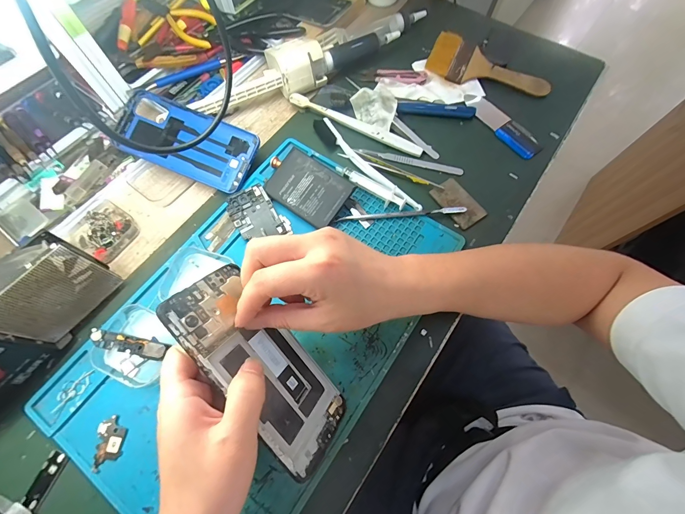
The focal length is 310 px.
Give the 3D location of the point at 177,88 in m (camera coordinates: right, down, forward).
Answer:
(-0.229, -0.235, 0.438)

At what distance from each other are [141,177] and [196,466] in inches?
13.30

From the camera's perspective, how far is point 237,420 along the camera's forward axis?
193mm

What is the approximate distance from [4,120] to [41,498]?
442 mm

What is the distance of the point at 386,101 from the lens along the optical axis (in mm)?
404

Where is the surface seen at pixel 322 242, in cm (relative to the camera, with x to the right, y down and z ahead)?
(-1.4, -1.0, 21.9)

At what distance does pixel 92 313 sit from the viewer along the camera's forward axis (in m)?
0.317

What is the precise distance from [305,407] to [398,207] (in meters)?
0.226

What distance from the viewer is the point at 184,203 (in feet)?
1.222

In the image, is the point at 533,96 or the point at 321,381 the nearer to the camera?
the point at 321,381

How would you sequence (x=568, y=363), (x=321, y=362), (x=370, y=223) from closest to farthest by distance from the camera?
(x=321, y=362) < (x=370, y=223) < (x=568, y=363)

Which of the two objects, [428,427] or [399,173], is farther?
[428,427]

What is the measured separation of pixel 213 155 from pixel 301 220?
0.438 ft

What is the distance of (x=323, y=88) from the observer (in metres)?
0.438

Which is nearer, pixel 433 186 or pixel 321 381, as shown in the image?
pixel 321 381

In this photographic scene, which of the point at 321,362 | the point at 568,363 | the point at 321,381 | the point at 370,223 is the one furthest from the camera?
the point at 568,363

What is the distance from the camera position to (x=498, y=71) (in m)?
0.434

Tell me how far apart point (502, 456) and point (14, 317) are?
0.470 m

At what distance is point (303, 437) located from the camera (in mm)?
236

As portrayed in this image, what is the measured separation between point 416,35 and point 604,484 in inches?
22.24

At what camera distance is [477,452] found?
0.375 m

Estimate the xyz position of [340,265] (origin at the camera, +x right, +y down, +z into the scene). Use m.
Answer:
(-0.001, 0.005, 0.210)

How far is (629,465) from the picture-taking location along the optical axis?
0.752 ft
